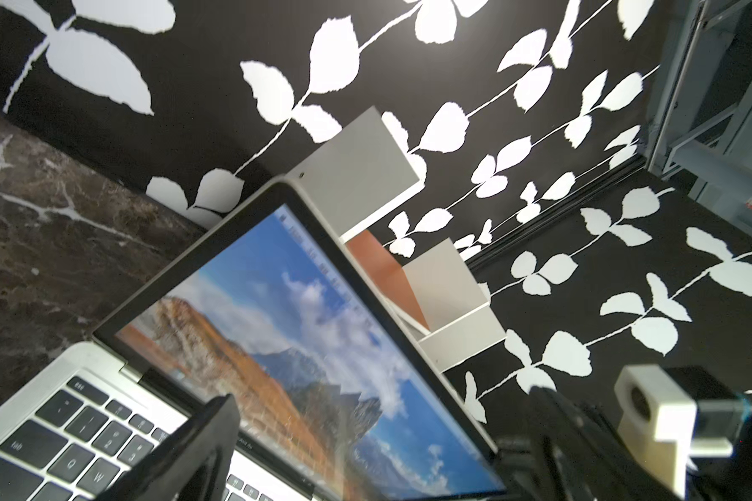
Query: How far should you strafe to line up with the laptop seen at (264,319) (cm)?
Result: 7.3 cm left
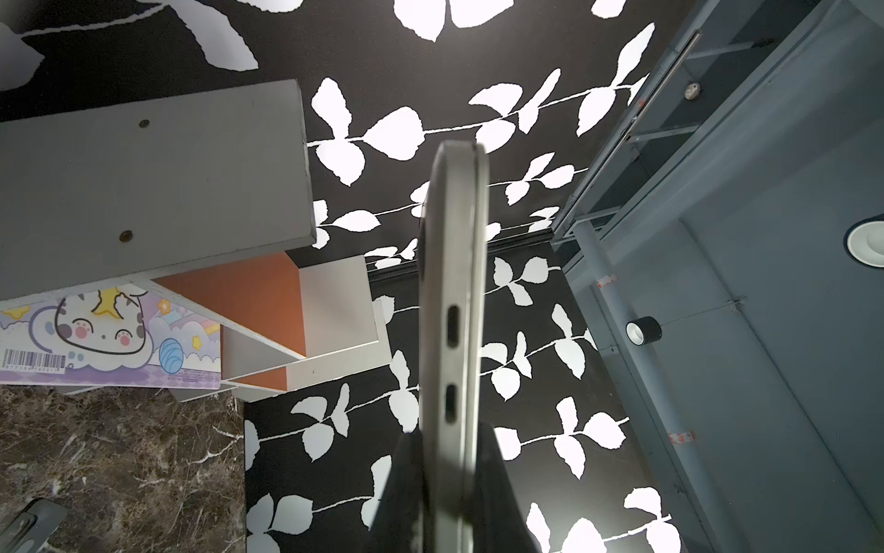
Query: How far should you strafe to line up with the cartoon cat notebook seen at (115,337) (cm)?
Result: 31.3 cm left
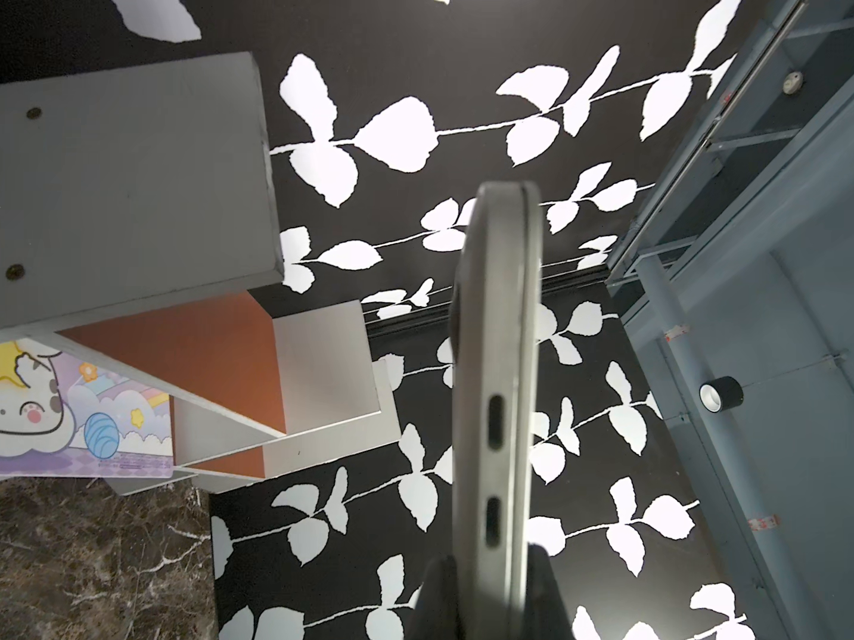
Query: How far should you strafe to line up with the cartoon cat notebook seen at (14,410) (cm)?
Result: 33.0 cm left
